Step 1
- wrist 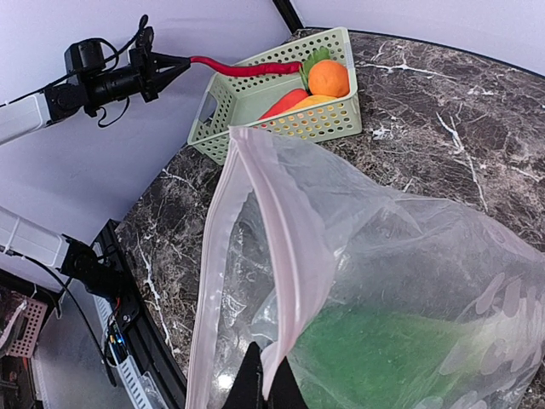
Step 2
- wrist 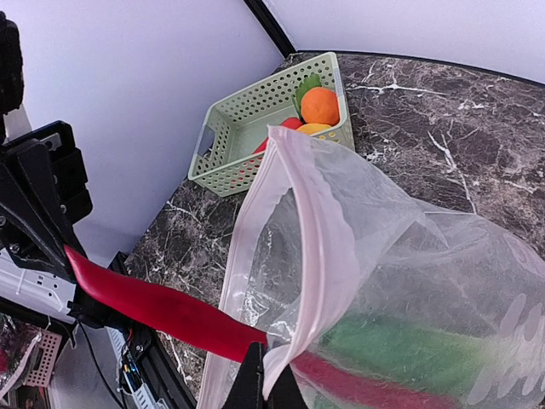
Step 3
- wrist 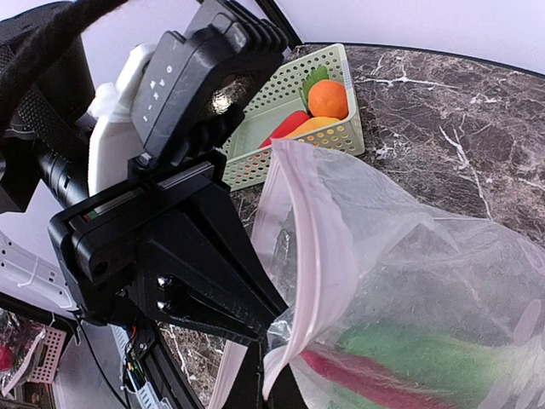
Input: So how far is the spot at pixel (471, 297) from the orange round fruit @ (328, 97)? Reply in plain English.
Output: Straight-line distance, the spot at pixel (471, 297) to the orange round fruit @ (328, 97): 33.9 centimetres.
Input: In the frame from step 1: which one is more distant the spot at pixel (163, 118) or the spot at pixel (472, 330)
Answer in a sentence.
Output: Looking at the spot at pixel (163, 118) and the spot at pixel (472, 330), the one further back is the spot at pixel (163, 118).
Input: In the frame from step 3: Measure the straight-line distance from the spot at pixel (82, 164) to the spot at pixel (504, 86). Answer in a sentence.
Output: Between the spot at pixel (82, 164) and the spot at pixel (504, 86), the distance is 52.5 centimetres.
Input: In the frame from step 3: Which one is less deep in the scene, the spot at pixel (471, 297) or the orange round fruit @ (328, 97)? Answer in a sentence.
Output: Weighing the spot at pixel (471, 297) against the orange round fruit @ (328, 97) for camera distance, the nearer is the spot at pixel (471, 297).
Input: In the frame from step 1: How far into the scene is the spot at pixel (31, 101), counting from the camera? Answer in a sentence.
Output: The spot at pixel (31, 101) sits 33.1 centimetres from the camera.
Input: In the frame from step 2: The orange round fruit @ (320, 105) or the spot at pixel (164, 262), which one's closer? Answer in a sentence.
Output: When the spot at pixel (164, 262) and the orange round fruit @ (320, 105) are compared by distance to the camera, the closer is the orange round fruit @ (320, 105).
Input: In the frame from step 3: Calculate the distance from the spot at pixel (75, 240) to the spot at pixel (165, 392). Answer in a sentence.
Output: The real-world distance between the spot at pixel (75, 240) and the spot at pixel (165, 392) is approximately 43.8 centimetres.
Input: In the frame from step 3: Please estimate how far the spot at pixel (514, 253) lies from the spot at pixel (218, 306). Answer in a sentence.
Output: The spot at pixel (218, 306) lies at a distance from the spot at pixel (514, 253) of about 30.9 centimetres.
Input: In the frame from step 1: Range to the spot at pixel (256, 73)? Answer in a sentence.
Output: The distance between the camera and the spot at pixel (256, 73) comes out to 53.5 centimetres.
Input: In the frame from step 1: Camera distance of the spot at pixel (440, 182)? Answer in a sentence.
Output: Measured from the camera, the spot at pixel (440, 182) is 32.2 centimetres away.
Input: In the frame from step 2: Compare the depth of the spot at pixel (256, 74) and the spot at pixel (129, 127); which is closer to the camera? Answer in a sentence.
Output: Depth-wise, of the spot at pixel (256, 74) and the spot at pixel (129, 127), the nearer is the spot at pixel (129, 127).
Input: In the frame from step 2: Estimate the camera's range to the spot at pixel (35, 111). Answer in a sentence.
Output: The range from the camera to the spot at pixel (35, 111) is 45.3 centimetres.
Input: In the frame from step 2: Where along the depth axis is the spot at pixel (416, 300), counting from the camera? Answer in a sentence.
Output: Looking through the camera, the spot at pixel (416, 300) is about 25.7 centimetres away.
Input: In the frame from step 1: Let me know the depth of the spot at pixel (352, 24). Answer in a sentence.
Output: The camera sees the spot at pixel (352, 24) at a depth of 57.3 centimetres.
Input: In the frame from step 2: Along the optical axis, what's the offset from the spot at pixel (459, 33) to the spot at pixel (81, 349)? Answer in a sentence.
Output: The front-to-back separation from the spot at pixel (459, 33) back to the spot at pixel (81, 349) is 22.2 centimetres.
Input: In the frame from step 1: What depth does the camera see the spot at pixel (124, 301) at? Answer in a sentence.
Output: The range from the camera to the spot at pixel (124, 301) is 48.9 centimetres.
